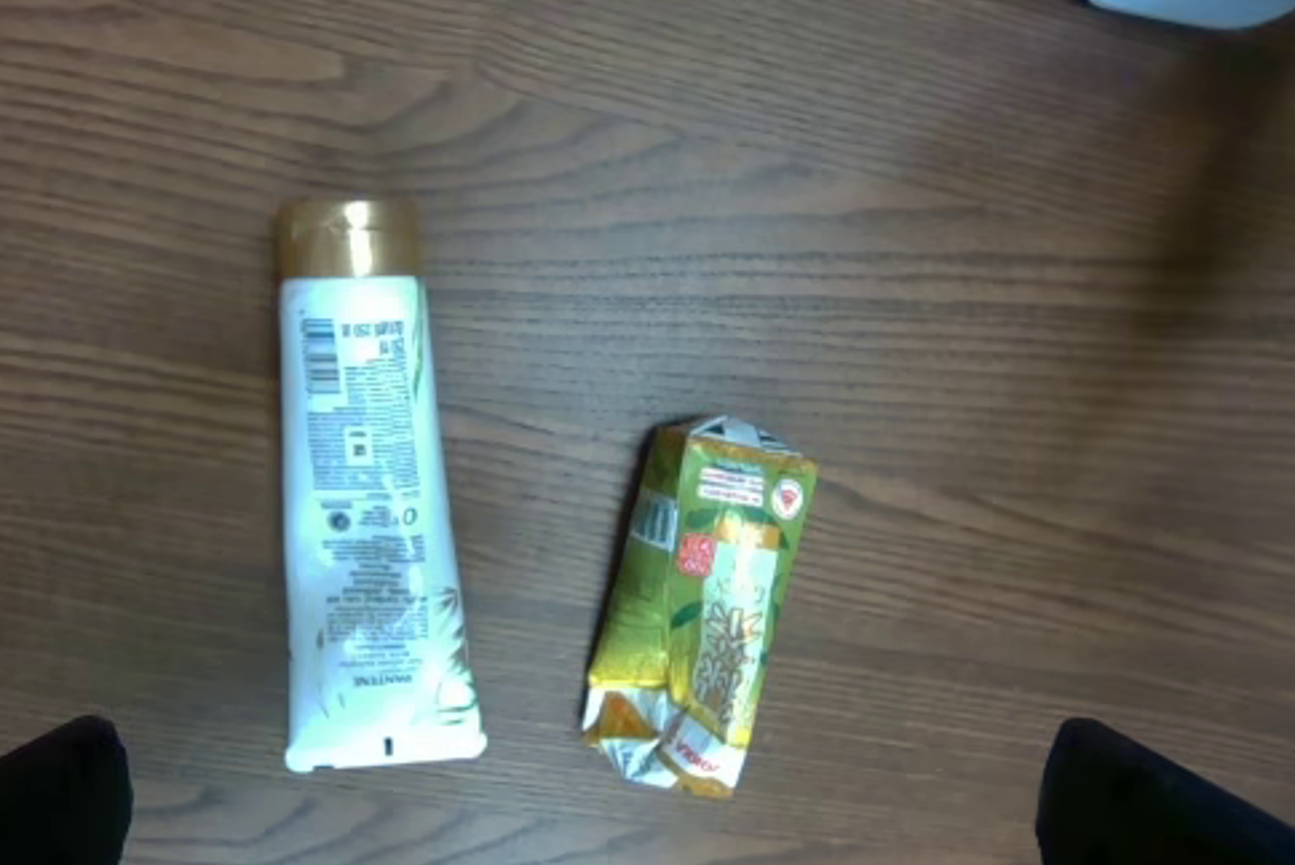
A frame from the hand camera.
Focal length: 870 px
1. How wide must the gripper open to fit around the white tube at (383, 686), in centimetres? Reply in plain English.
The real width of the white tube at (383, 686) is roughly 5.7 centimetres.
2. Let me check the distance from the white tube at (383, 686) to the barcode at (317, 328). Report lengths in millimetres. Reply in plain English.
The straight-line distance between the white tube at (383, 686) and the barcode at (317, 328) is 134 millimetres.
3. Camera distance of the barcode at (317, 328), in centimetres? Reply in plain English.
The distance from the camera to the barcode at (317, 328) is 29.1 centimetres.
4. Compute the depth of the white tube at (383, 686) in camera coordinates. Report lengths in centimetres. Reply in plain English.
The depth of the white tube at (383, 686) is 32.4 centimetres.
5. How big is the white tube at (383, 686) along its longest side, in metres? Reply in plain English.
Taking its longest dimension, the white tube at (383, 686) measures about 0.208 metres.
